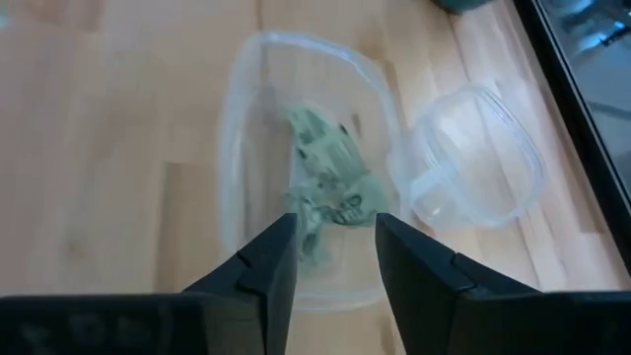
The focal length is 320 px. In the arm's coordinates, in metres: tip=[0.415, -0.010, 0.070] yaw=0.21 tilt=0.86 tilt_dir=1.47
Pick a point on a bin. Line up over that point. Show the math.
Bin: pixel (247, 177)
Going straight down, the gripper lands at: (284, 268)
Error right in the picture ≈ -0.026 m
Error up in the picture ≈ 0.051 m
Picture right, in the arm's axes = (cos(yaw), sin(yaw)) = (cos(0.21), sin(0.21)) = (0.978, 0.208)
Picture up, in the arm's axes = (-sin(yaw), cos(yaw)) = (-0.208, 0.978)
Move = error right × picture right + error up × picture up = -0.026 × (0.978, 0.208) + 0.051 × (-0.208, 0.978) = (-0.036, 0.044) m
Target = tip + move = (0.415, -0.010) + (-0.036, 0.044) = (0.379, 0.034) m
Length of the move = √((-0.036)² + 0.044²) = 0.057 m
Lined up before the move (within 0.02 m)? 0.057 ≥ 0.02, so no
